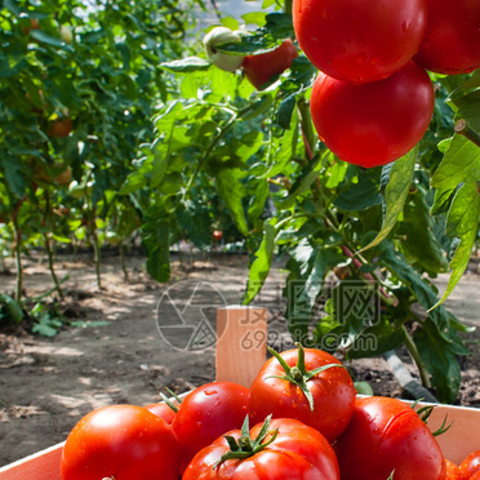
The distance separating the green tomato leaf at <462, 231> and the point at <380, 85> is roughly 12.3 centimetres.
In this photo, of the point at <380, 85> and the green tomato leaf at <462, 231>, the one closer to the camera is the point at <380, 85>.
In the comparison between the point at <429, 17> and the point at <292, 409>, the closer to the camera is the point at <429, 17>.
